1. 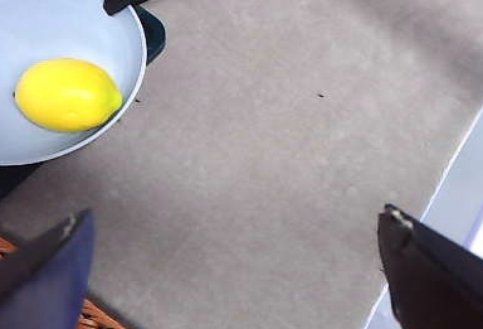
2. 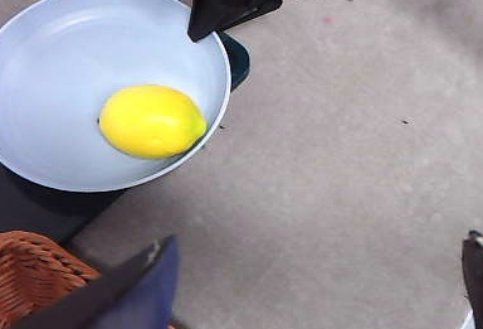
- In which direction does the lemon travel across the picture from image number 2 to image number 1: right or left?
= left
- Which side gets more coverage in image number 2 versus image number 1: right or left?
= left
